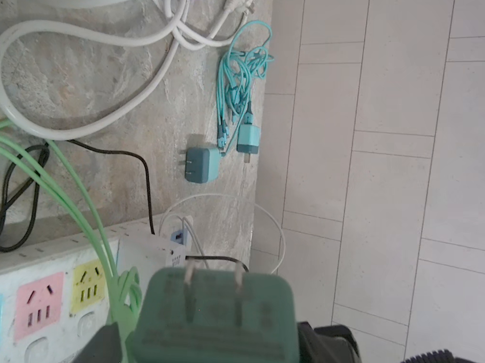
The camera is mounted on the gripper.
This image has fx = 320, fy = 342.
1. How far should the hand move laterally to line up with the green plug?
4 mm right
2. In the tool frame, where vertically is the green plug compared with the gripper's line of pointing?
16 mm up
